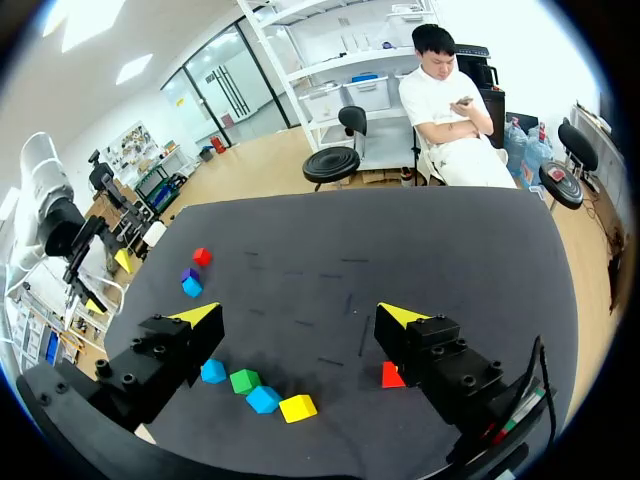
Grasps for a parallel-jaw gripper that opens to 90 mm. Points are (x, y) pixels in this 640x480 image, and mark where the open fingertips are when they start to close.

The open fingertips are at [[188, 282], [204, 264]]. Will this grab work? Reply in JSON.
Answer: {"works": false, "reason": "finger_hits_object"}

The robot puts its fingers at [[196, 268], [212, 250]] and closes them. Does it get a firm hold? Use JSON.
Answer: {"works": true}

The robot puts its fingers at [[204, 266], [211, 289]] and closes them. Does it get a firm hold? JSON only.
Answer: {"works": false, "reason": "misses"}

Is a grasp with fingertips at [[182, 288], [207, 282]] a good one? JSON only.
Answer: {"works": true}

